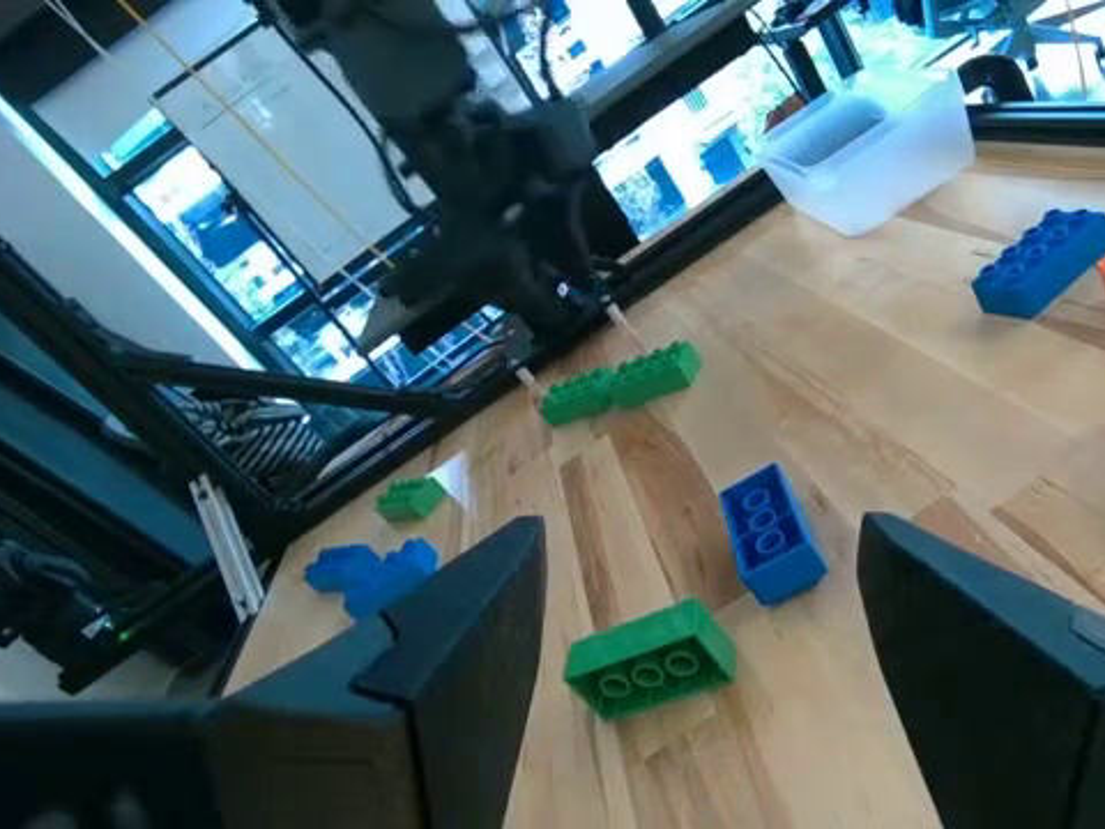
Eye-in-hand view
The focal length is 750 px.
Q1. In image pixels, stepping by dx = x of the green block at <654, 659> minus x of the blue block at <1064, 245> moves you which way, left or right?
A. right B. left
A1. B. left

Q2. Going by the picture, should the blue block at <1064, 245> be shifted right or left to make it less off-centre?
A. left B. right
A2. A. left

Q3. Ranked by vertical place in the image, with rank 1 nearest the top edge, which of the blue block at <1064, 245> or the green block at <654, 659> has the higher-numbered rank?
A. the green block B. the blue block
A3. A. the green block

